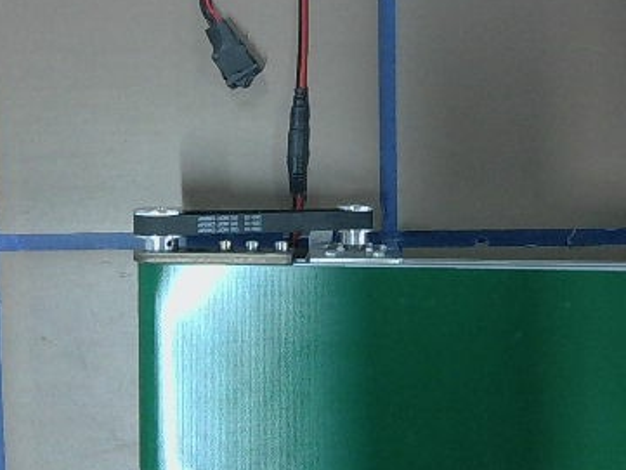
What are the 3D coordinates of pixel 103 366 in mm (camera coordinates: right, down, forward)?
(-125, 78, 486)

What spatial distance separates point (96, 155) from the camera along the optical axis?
1.545 ft

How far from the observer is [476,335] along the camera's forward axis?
0.400 m

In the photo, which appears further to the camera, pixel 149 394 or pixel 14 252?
pixel 14 252

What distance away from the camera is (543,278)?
15.57 inches

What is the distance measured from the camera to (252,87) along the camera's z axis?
461 mm

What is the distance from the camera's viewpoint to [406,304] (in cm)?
40.1

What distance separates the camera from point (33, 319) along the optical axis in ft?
1.590

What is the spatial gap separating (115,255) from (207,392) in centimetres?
11.4

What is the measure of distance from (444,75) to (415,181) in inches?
2.47

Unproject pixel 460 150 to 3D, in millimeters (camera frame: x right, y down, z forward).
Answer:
(85, -49, 460)

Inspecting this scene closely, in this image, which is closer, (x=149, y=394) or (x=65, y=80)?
(x=149, y=394)

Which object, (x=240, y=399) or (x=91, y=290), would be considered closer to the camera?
(x=240, y=399)

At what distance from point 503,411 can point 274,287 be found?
0.426 feet

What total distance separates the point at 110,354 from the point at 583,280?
274mm

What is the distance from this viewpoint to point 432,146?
0.460 metres

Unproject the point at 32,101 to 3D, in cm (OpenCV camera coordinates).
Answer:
(-16.4, -7.8, 46.9)

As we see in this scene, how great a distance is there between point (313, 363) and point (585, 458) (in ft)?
0.471

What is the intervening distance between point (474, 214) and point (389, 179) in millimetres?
53

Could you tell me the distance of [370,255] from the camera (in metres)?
0.420

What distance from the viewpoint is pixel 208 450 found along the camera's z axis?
41.4 cm
